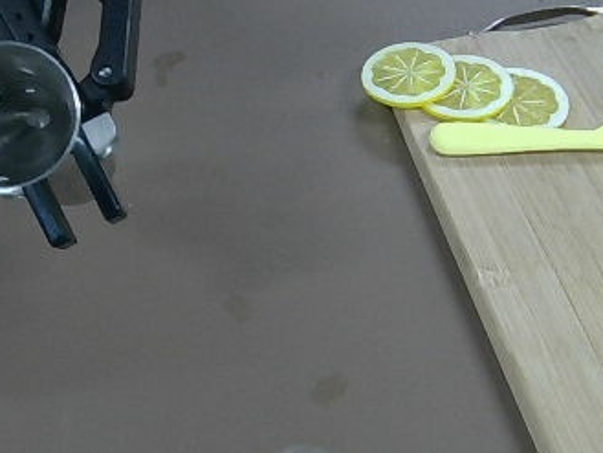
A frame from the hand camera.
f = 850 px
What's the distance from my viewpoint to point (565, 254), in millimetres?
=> 469
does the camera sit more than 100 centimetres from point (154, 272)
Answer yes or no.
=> no
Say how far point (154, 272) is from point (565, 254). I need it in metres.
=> 0.225
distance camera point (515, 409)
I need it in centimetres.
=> 43.3
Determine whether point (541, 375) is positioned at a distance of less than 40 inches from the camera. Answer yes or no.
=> yes
